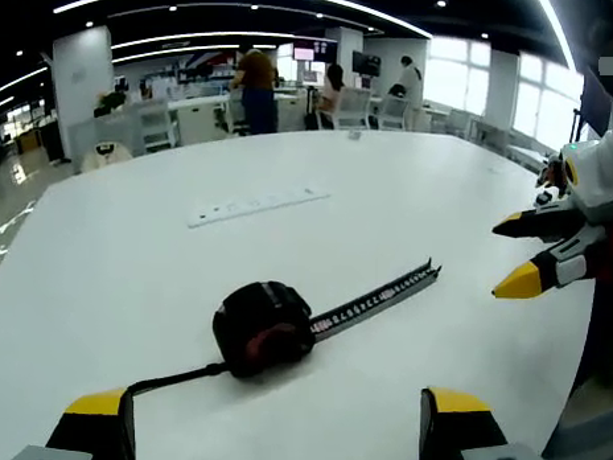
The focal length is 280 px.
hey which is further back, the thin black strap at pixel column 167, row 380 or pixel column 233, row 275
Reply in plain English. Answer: Given the thin black strap at pixel column 167, row 380 and pixel column 233, row 275, the farther one from the lens is pixel column 233, row 275.
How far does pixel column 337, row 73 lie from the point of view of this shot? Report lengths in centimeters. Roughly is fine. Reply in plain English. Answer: The distance from the camera to pixel column 337, row 73 is 279 centimetres.
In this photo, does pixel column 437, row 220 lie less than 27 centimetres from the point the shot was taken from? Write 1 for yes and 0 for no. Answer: 0
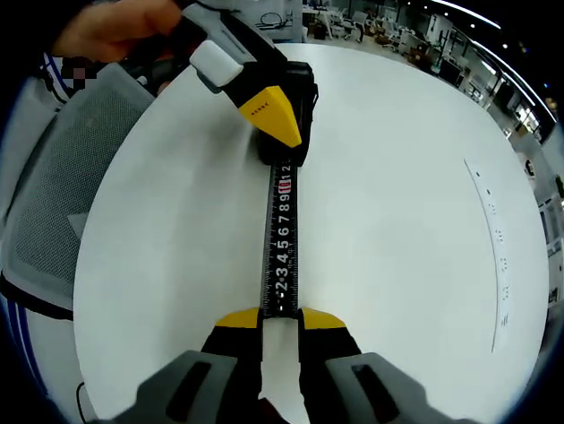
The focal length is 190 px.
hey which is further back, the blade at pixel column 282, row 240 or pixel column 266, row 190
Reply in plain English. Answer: Given the blade at pixel column 282, row 240 and pixel column 266, row 190, the farther one from the lens is pixel column 266, row 190.
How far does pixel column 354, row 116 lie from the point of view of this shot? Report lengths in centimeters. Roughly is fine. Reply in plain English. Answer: The distance from the camera to pixel column 354, row 116 is 21 centimetres.
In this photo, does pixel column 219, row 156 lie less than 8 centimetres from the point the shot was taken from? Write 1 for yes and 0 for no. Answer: 0
